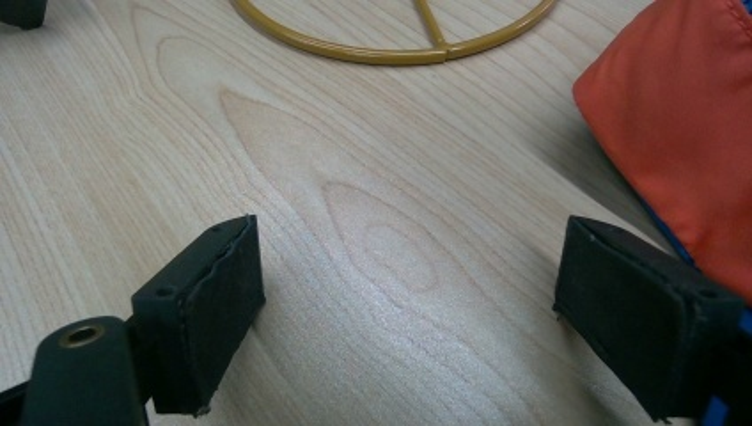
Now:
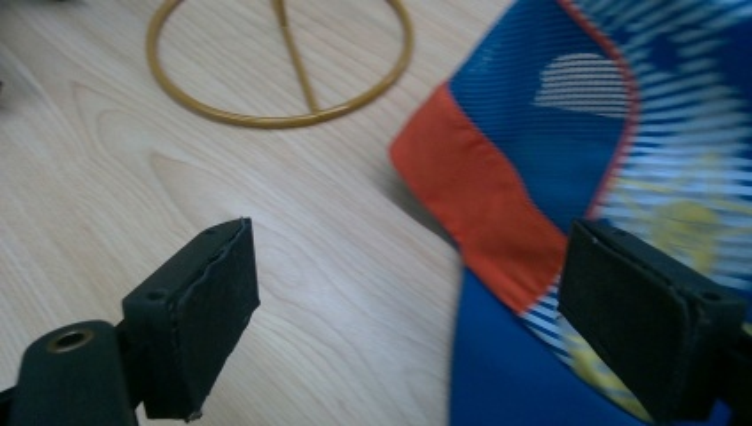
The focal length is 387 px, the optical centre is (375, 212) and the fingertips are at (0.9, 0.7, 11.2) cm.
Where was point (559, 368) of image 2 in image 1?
out of view
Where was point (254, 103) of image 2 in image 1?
[357, 34]
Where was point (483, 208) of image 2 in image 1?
[746, 190]
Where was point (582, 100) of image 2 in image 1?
out of view
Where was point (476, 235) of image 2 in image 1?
[726, 233]
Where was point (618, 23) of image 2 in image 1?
out of view
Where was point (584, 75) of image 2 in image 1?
out of view
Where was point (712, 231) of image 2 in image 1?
out of view
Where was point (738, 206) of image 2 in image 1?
out of view
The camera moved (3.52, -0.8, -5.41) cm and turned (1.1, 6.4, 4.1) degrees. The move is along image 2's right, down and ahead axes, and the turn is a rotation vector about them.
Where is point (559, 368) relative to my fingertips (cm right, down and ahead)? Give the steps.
Same point in image 1: out of view, so can't triangulate
Depth ≈ 13.5 cm
Right of the camera = (x - centre x) × depth / focal length = (559 - 375) × 13.5 / 387 = 6.4 cm
Down from the camera = (y - centre y) × depth / focal length = (368 - 212) × 13.5 / 387 = 5.4 cm
From the fingertips = (right, down, depth) - fingertips = (6.4, 5.4, 13.5) - (0.9, 0.7, 11.2) = (5.5, 4.7, 2.3) cm
Between the fingers? no
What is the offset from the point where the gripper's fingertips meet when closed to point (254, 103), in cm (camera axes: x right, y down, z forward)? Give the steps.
Same point in image 1: (357, 34)
Lens distortion: small
Without the rotation = (357, 34) rotated by (-1.1, -6.4, -4.1) degrees = (301, 44)
Shift in y = 44 - 103 = -59 px
Pixels from centre = 44 - 212 = -168 px
Depth = (focal length × move down - pixels from centre × move ahead) / shift = (387 × (-0.8) - (-168) × (-5.41)) / (-59) = (-309.6 - 908.88) / (-59) = -1218.48 / (-59) = 20.7 cm
Right of the camera = (x - centre x) × depth / focal length = (254 - 375) × 20.7 / 387 = -6.5 cm
Down from the camera = (y - centre y) × depth / focal length = (103 - 212) × 20.7 / 387 = -5.8 cm
From the fingertips = (right, down, depth) - fingertips = (-6.5, -5.8, 20.7) - (0.9, 0.7, 11.2) = (-7.4, -6.5, 9.5) cm
Between the fingers? no
